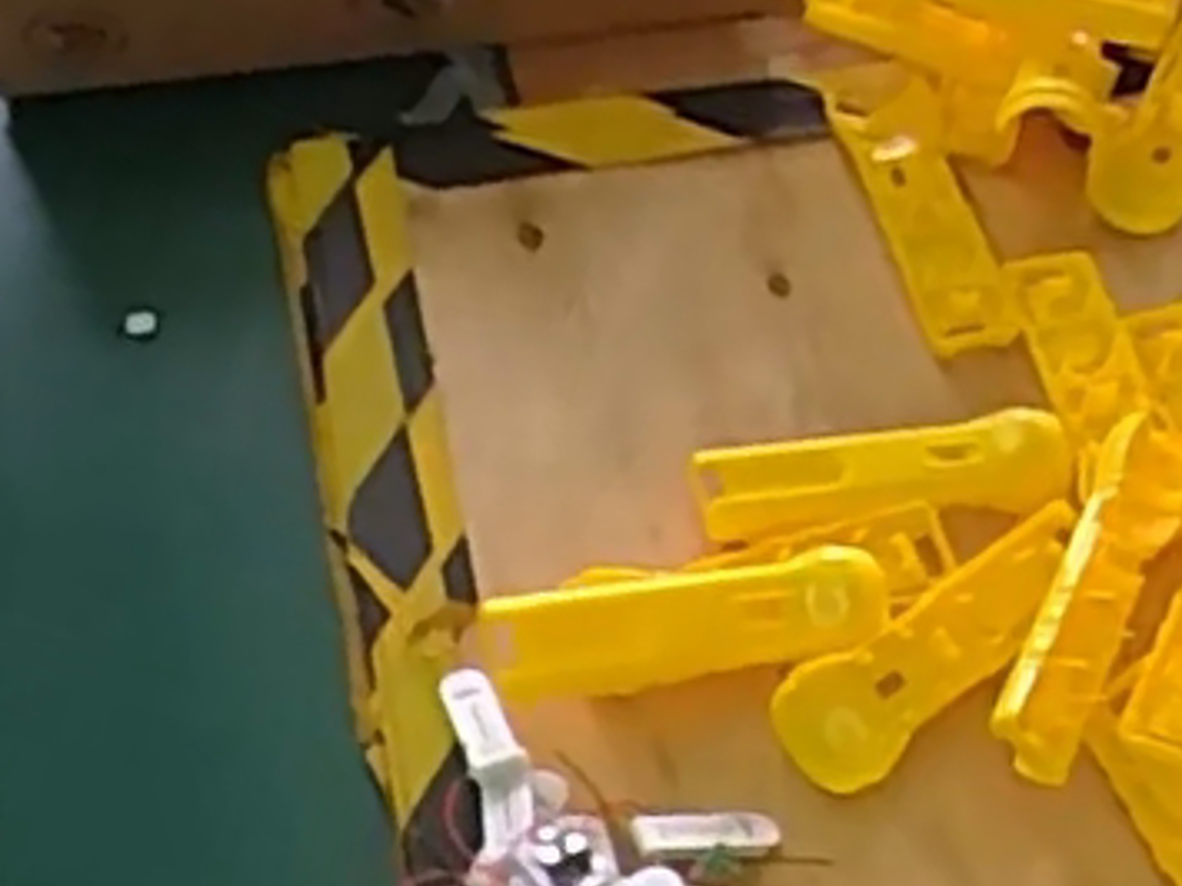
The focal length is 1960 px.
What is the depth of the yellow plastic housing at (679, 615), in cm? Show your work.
Opposite edges: (468, 655), (890, 602)
Real size ≈ 16.9 cm
Apparent size = sqrt((890 - 468)^2 + (655 - 602)^2) = 425 px
Distance from the camera = focal length * real size / apparent size = 1960 * 16.9 / 425 = 77.9 cm
